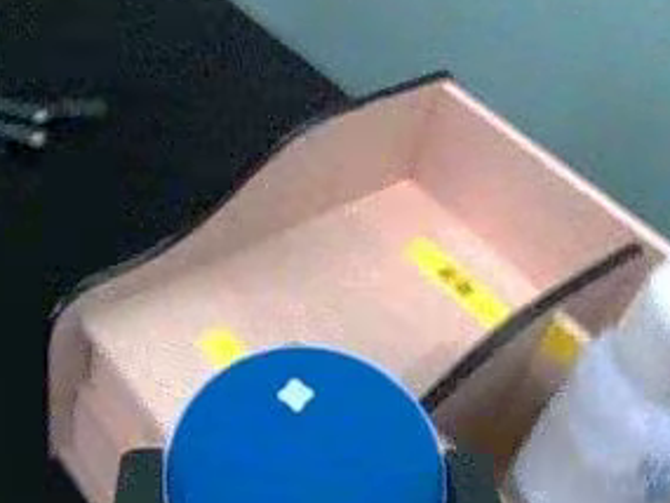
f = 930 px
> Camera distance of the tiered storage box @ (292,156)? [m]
0.355m
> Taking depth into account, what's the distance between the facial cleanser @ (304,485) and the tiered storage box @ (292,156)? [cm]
21.4cm
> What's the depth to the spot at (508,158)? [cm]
38.1cm
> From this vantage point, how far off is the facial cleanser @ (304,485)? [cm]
15.6cm
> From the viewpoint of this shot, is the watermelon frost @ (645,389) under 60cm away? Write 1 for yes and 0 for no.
1
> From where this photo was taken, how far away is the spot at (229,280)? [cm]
35.9cm
